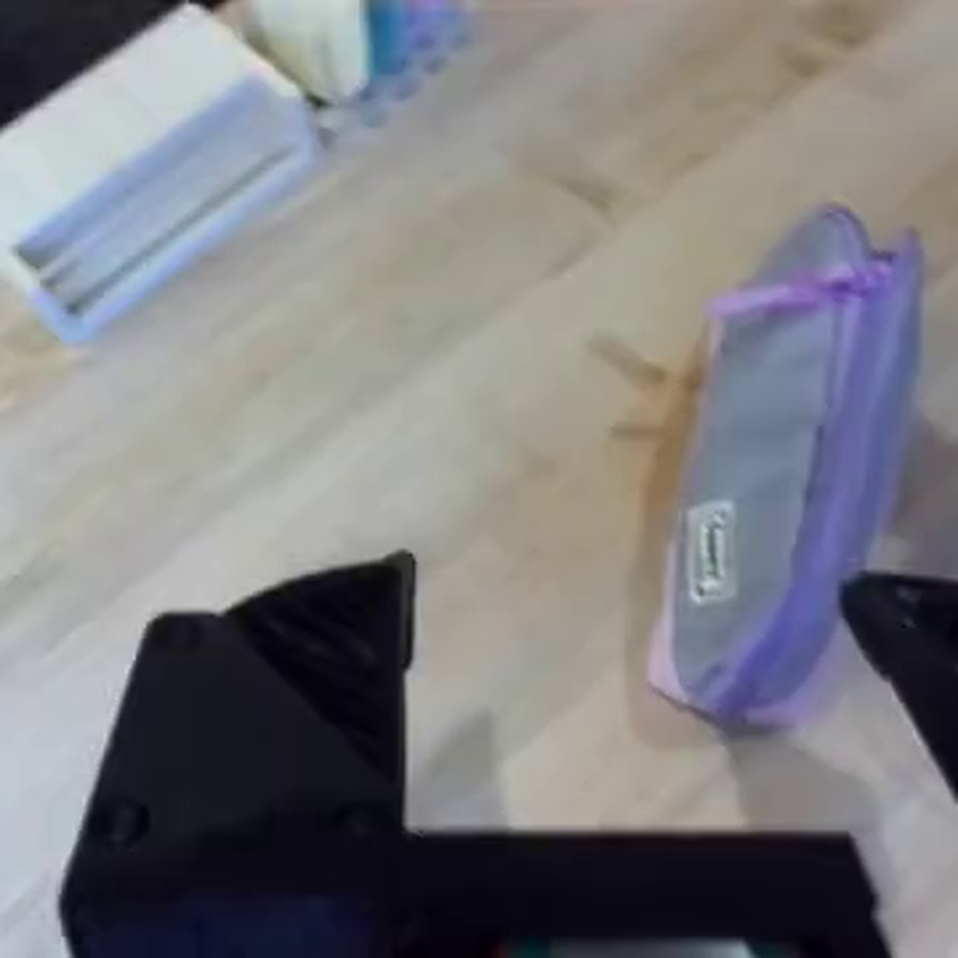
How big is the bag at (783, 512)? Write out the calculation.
Actual size ≈ 21.3 cm
Edges: (744, 722), (840, 210)
Size in the image = sqrt((840 - 744)^2 + (722 - 210)^2) = 521 px
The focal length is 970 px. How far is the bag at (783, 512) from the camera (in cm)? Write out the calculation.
Distance = focal length * actual size / size in the image = 970 * 21.3 / 521 = 39.7 cm
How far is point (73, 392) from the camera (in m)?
0.510
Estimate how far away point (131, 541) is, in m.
0.475
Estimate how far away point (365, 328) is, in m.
0.501
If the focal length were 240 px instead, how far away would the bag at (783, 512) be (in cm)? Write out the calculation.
Distance = focal length * actual size / size in the image = 240 * 21.3 / 521 = 9.8 cm
